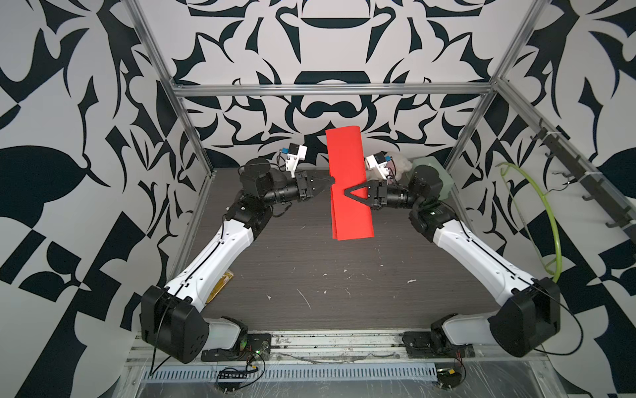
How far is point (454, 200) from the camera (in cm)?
115.3
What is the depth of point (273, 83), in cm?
93.7
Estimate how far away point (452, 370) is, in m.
0.723
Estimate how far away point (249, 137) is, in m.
1.124
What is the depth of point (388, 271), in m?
0.903
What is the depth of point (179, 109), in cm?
98.7
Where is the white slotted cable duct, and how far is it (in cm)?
(393, 372), 71.8 cm
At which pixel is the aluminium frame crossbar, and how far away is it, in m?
(484, 89), 0.948 m
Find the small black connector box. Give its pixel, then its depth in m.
(446, 377), 0.727 m
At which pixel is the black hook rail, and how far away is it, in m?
(625, 215), 0.506 m
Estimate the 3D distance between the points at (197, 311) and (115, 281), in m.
0.452
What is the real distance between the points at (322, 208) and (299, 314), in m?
0.407
